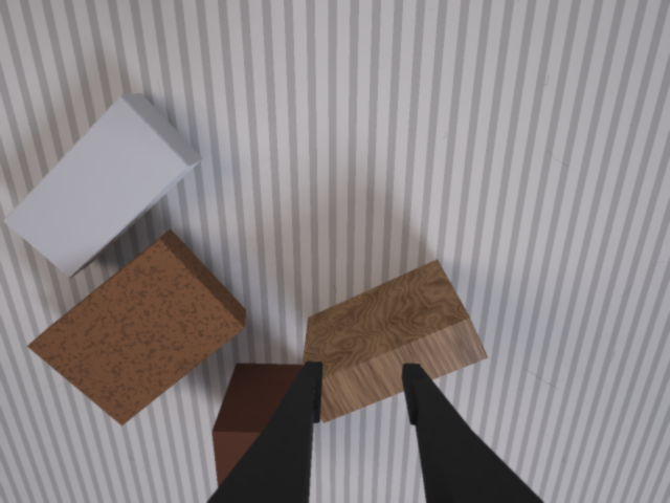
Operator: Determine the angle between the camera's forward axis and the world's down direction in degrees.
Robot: Approximately 22 deg.
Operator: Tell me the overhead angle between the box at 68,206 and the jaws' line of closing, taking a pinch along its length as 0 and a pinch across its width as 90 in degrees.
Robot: Approximately 41 deg.
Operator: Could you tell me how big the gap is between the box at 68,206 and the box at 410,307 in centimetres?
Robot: Approximately 10.9 centimeters.
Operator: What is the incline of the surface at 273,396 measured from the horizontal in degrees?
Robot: Approximately 90 deg.
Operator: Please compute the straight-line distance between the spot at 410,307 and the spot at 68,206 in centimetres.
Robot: Approximately 18.1 centimeters.
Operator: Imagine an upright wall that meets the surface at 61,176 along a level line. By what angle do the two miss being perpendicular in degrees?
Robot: Approximately 0 deg.
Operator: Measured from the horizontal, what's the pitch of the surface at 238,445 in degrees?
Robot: Approximately 0 deg.
